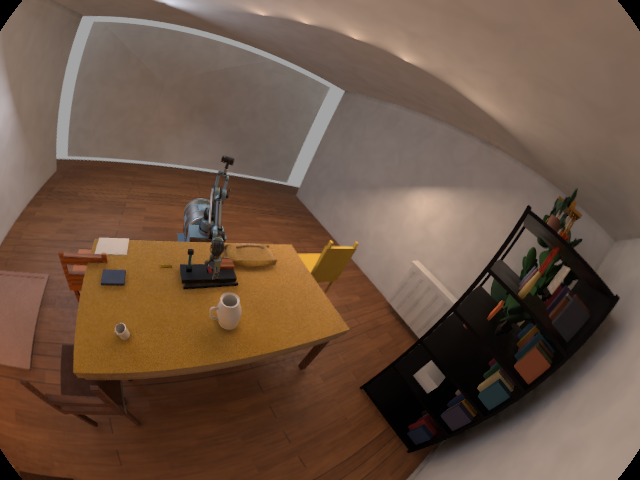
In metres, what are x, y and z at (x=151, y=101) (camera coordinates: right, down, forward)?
(-3.530, -2.902, 3.290)

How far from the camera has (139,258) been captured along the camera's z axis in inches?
52.57

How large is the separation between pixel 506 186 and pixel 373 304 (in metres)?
2.649

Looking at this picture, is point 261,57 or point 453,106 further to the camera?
point 261,57

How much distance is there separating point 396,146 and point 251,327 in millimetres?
3636

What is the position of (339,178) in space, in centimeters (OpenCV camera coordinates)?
(41.2, -129.9, 474.0)

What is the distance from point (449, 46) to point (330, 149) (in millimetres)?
4118

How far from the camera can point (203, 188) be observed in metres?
4.174

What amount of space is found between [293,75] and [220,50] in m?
1.877

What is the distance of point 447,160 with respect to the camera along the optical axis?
2952 mm

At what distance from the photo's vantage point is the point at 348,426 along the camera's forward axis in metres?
1.663

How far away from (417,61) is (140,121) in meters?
5.170

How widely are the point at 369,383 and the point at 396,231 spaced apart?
2.435 m

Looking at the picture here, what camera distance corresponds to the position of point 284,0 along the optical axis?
117.1 cm

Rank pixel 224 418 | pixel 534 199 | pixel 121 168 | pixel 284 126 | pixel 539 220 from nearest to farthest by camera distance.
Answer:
1. pixel 539 220
2. pixel 224 418
3. pixel 534 199
4. pixel 121 168
5. pixel 284 126

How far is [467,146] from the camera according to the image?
8.804ft

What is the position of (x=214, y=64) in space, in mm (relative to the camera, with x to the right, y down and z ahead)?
(-2235, -3717, 3522)

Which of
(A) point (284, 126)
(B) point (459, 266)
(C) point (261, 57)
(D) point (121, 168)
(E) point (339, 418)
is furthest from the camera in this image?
(A) point (284, 126)

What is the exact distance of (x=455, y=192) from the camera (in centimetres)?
287.9

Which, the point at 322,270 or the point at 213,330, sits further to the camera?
the point at 322,270

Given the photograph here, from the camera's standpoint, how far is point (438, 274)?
3.066 meters

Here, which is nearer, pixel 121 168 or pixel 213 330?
pixel 213 330

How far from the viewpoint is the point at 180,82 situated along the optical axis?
11.143 feet
